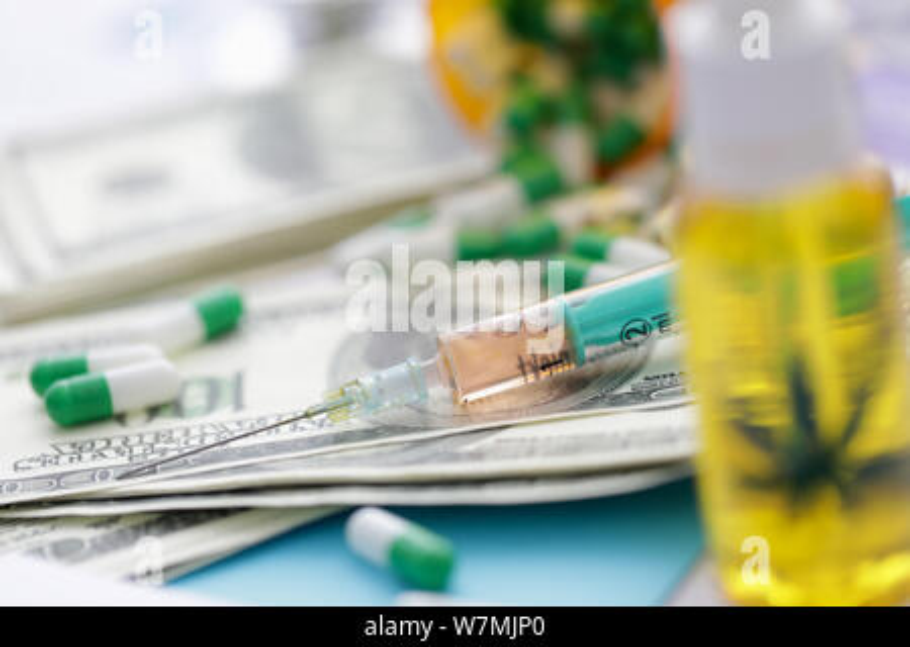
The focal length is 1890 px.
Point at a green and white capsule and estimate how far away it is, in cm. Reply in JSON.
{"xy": [112, 393], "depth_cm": 29.2}
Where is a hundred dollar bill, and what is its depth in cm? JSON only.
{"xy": [470, 455], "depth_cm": 26.5}
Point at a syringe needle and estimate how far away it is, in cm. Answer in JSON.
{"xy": [223, 441], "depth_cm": 27.7}
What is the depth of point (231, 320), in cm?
32.7
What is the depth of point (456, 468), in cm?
26.1
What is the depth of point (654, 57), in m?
0.375
